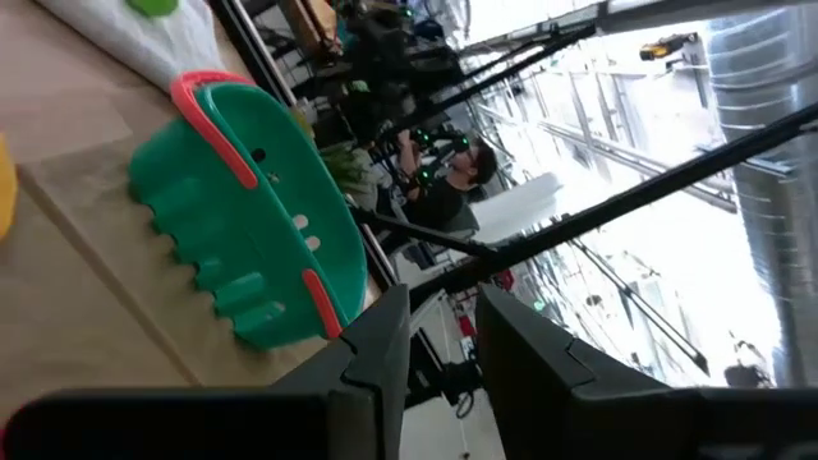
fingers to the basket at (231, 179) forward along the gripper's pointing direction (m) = 0.170
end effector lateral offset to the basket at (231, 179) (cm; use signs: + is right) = -12.9
